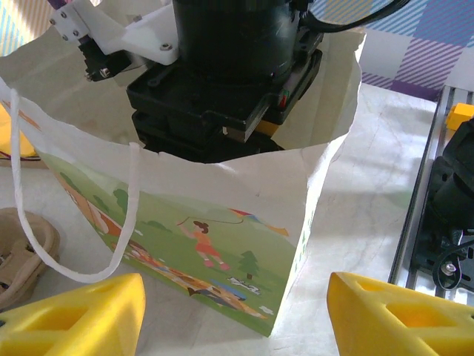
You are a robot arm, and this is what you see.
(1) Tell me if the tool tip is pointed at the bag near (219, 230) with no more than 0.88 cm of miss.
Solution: No
